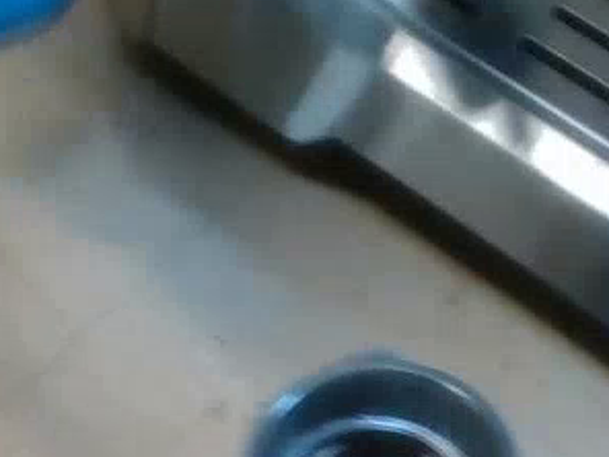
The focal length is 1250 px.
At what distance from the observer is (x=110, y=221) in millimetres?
340

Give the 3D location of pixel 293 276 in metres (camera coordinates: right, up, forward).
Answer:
(-0.003, -0.013, 0.334)

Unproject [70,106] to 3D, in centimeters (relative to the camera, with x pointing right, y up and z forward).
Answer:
(-6.6, 3.4, 36.4)

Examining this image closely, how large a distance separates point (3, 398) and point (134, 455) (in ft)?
0.12

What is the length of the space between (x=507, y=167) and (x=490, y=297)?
0.05 meters

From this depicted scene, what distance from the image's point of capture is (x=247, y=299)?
32.8 cm

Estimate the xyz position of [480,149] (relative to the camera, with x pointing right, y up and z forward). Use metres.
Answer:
(0.042, 0.019, 0.303)

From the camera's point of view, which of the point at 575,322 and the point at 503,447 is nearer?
the point at 503,447

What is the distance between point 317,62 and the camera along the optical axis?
32.2 cm

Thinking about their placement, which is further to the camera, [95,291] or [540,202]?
[95,291]

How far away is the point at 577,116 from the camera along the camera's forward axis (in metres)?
0.30

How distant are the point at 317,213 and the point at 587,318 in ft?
0.26

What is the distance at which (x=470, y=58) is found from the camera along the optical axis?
31.0 centimetres

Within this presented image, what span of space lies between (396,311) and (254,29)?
82 mm

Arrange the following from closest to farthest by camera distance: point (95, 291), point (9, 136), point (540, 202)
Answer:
point (540, 202)
point (95, 291)
point (9, 136)

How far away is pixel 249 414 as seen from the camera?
307 mm

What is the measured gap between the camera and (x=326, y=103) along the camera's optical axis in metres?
0.33

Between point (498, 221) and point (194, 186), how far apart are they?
0.09 metres

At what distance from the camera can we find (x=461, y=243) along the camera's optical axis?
0.34 metres

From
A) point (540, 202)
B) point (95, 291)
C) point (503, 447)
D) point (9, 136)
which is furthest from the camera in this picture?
point (9, 136)

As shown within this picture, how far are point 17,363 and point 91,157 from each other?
0.07 meters

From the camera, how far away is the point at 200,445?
30.0 cm

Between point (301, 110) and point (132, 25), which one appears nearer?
point (301, 110)
